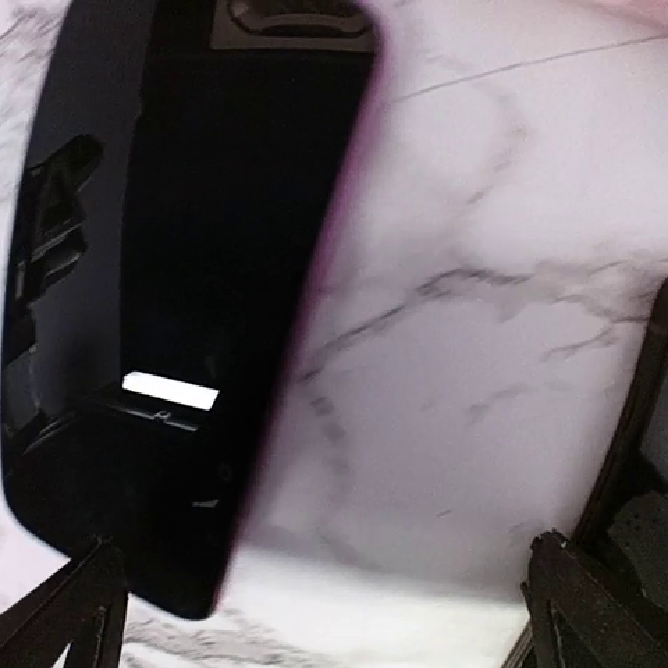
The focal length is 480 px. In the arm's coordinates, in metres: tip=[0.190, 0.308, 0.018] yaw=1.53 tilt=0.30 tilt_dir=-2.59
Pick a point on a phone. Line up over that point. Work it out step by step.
Phone: pixel (194, 131)
Going straight down, the gripper lands at: (335, 549)
Offset right in the picture ~ -0.028 m
Offset up in the picture ~ 0.091 m
Picture right, in the arm's axes = (cos(yaw), sin(yaw)) = (cos(1.53), sin(1.53)) = (0.041, 0.999)
Picture up, in the arm's axes = (-sin(yaw), cos(yaw)) = (-0.999, 0.041)
Move = offset right * picture right + offset up * picture up = -0.028 * (0.041, 0.999) + 0.091 * (-0.999, 0.041) = (-0.092, -0.024) m
Goal = tip + move = (0.190, 0.308) + (-0.092, -0.024) = (0.098, 0.284) m
Length of the move = sqrt((-0.092)**2 + (-0.024)**2) = 0.095 m
Lined up already (within 0.02 m)? 0.095 >= 0.02, so no
